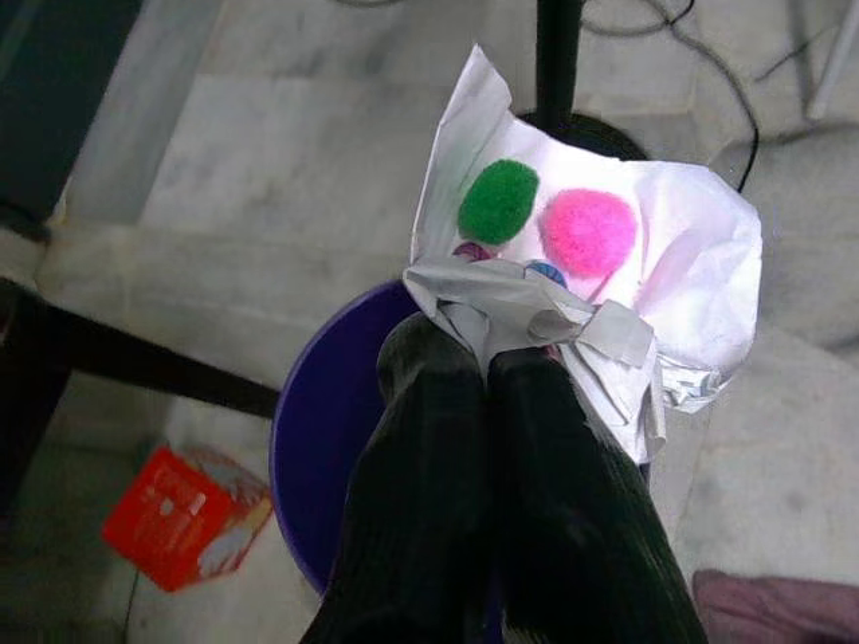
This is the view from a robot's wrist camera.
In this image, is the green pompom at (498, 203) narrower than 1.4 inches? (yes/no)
Yes.
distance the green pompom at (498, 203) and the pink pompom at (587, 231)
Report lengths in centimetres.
From the green pompom at (498, 203) to the pink pompom at (587, 231) it is 2.0 centimetres.
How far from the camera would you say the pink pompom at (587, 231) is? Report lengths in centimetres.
The depth of the pink pompom at (587, 231) is 11.7 centimetres.
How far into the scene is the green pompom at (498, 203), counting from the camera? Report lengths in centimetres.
The estimated depth of the green pompom at (498, 203) from the camera is 11.3 centimetres.
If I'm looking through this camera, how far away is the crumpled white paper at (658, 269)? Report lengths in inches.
The range from the camera to the crumpled white paper at (658, 269) is 4.9 inches.
